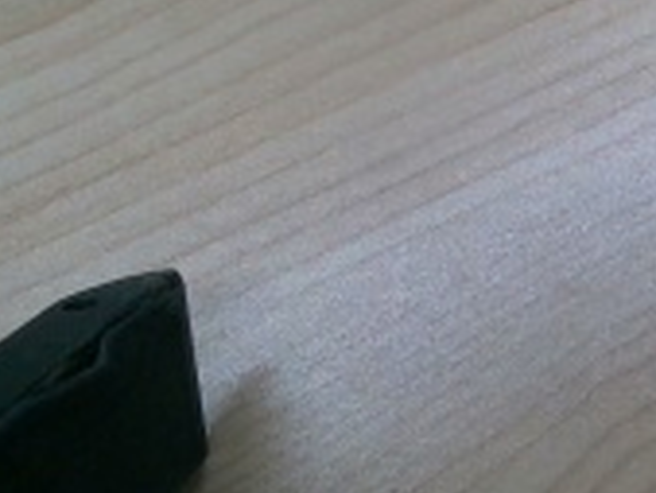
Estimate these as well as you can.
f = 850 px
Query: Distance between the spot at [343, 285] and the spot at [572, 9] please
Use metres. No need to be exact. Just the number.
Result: 0.05
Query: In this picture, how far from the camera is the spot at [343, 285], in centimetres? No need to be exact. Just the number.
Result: 11
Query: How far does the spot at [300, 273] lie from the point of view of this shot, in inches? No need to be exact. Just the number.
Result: 4
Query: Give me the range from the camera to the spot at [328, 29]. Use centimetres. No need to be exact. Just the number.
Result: 13
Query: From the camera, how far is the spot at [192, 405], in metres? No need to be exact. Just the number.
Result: 0.09
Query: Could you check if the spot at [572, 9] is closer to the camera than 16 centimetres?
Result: yes
